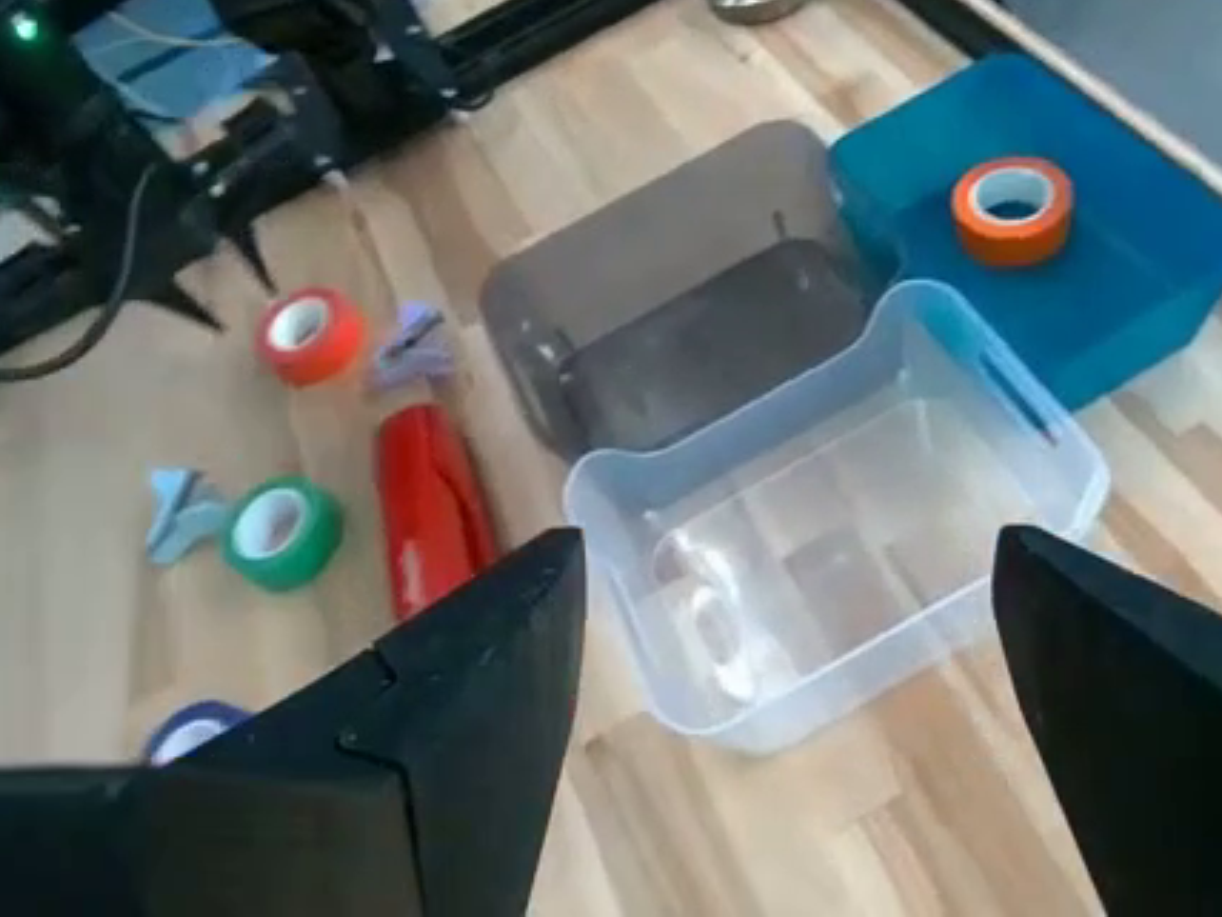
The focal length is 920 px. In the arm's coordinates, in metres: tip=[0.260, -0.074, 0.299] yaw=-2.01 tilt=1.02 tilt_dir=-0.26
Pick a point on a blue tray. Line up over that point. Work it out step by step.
Blue tray: pixel (1166, 232)
Going straight down, the gripper lands at: (969, 912)
Offset right in the image: about 0.143 m
Offset up in the image: about 0.286 m
Image right, in the arm's axes = (cos(yaw), sin(yaw)) = (cos(-2.01), sin(-2.01)) = (-0.425, -0.905)
Image up, in the arm's axes = (-sin(yaw), cos(yaw)) = (0.905, -0.425)
Move = offset right * image right + offset up * image up = 0.143 * (-0.425, -0.905) + 0.286 * (0.905, -0.425) = (0.198, -0.251) m
New position = tip + move = (0.260, -0.074) + (0.198, -0.251) = (0.458, -0.325) m
Length of the move = sqrt(0.198^2 + (-0.251)^2) = 0.320 m
Lined up before the move (within 0.02 m)? 0.320 >= 0.02, so no
